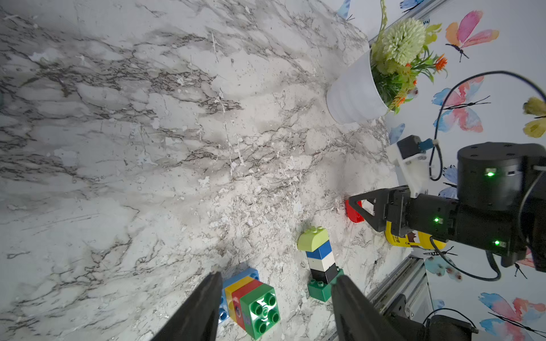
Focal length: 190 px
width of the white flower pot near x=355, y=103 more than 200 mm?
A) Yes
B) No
B) No
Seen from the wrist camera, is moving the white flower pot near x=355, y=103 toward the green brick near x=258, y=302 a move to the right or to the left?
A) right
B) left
B) left
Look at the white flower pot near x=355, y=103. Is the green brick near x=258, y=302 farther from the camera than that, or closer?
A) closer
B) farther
A) closer
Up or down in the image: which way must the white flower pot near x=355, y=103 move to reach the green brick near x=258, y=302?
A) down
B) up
A) down
